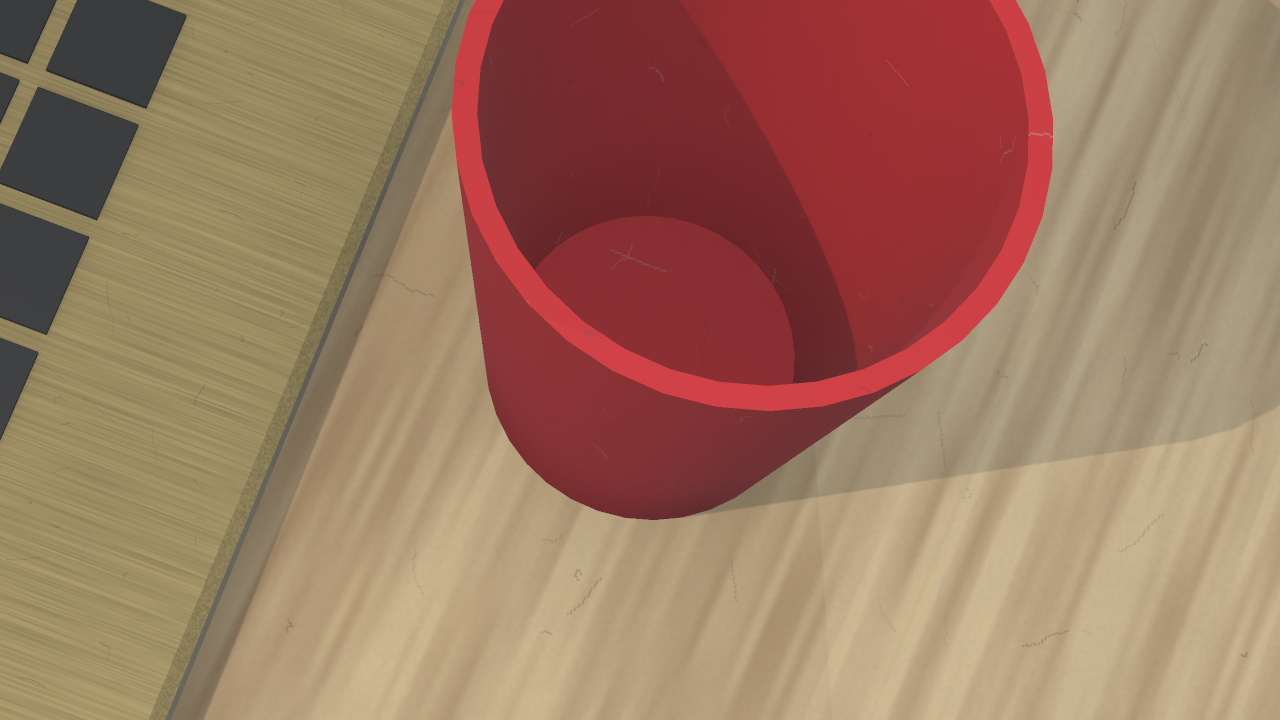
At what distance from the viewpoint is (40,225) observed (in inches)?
16.68

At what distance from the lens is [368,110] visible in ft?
1.429

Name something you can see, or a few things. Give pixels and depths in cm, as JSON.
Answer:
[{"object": "cup", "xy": [733, 222], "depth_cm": 43.9}]

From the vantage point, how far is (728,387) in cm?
33.0

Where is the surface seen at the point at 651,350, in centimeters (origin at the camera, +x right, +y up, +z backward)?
(0.2, 0.1, -43.9)

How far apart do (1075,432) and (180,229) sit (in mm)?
141

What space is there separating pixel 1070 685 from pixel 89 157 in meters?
0.168

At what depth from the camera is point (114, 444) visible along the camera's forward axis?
41.7cm

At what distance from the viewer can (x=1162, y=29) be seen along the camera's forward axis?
0.468 metres

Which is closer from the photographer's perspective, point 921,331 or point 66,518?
point 921,331

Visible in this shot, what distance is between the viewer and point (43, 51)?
43.2 centimetres

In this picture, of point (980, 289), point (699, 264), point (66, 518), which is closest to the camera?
point (980, 289)

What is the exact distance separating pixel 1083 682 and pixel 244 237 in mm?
144

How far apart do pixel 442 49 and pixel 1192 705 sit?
0.153 m

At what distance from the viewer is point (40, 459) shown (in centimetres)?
41.5

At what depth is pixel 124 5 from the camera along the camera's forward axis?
434 mm

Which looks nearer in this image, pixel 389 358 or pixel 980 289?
pixel 980 289

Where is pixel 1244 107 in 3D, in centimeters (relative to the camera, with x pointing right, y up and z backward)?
(9.8, 4.1, -46.6)
